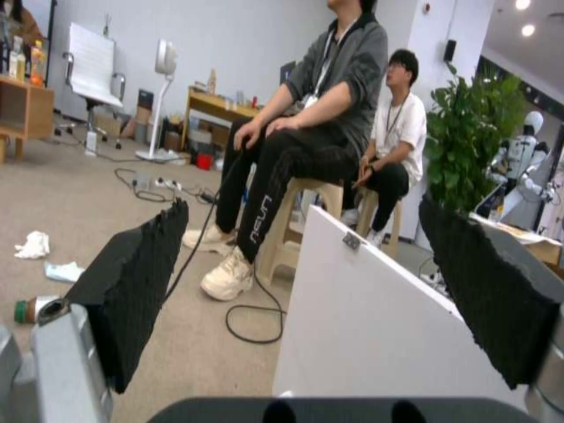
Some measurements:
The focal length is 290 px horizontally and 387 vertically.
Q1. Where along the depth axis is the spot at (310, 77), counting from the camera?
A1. roughly 149.1 centimetres

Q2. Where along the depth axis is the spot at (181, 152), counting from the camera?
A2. roughly 398.0 centimetres

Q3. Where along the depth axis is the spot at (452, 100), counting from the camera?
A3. roughly 335.5 centimetres

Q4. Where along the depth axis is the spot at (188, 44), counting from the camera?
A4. roughly 474.6 centimetres

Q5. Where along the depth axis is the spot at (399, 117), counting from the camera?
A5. roughly 225.2 centimetres

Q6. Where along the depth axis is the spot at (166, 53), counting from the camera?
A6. roughly 308.7 centimetres

